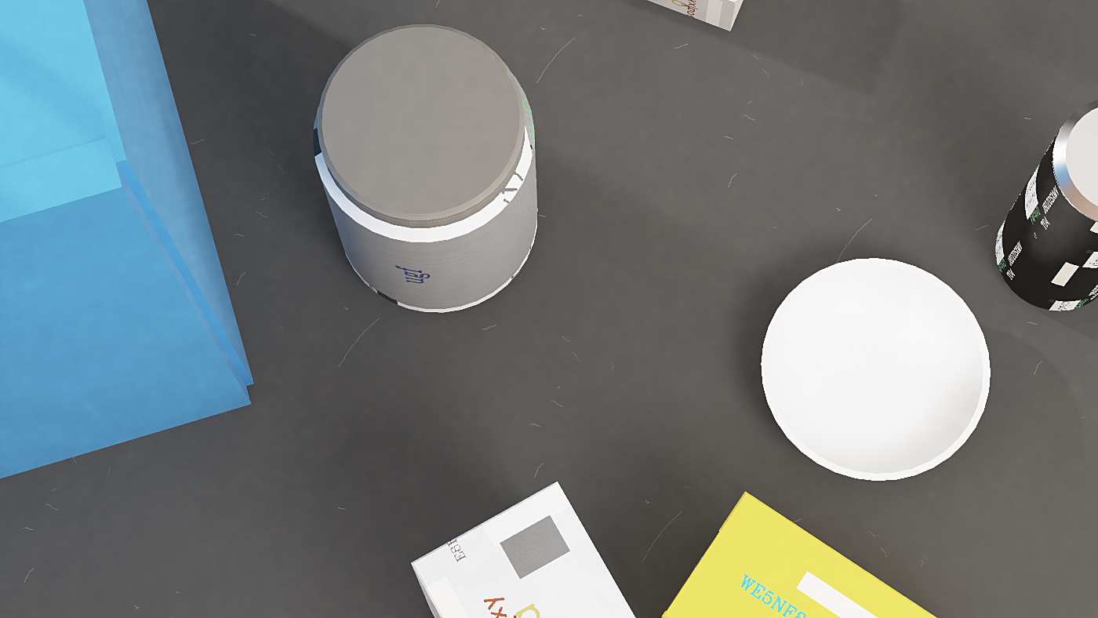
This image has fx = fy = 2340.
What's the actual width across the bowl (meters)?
0.097

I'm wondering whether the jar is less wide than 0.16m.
Yes

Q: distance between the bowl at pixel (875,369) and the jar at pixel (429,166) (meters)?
0.233

